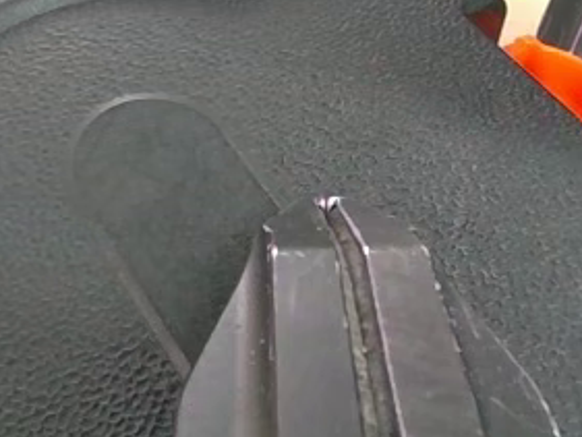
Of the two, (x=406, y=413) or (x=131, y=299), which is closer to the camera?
(x=406, y=413)

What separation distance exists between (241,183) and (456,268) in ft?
0.11

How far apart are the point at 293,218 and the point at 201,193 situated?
0.02m

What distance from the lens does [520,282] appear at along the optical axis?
4.50 inches

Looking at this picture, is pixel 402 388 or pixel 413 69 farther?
pixel 413 69

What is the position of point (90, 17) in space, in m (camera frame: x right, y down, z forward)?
(-0.034, -0.034, 0.137)

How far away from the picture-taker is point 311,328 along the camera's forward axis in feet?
0.23

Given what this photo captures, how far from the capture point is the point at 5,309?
0.10 metres

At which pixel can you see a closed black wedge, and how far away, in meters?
(348,373), 0.065 meters

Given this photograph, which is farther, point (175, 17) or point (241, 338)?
point (175, 17)

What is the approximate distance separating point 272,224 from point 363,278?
20 mm

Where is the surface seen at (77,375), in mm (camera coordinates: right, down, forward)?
(-26, 19, 99)

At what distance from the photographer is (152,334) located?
0.10 metres

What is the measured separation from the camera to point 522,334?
0.11 meters

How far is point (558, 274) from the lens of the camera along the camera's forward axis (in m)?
0.12

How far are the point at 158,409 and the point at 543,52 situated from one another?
9.9cm

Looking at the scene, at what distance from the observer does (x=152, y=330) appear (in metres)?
0.10

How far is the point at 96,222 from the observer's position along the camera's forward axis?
0.366 feet
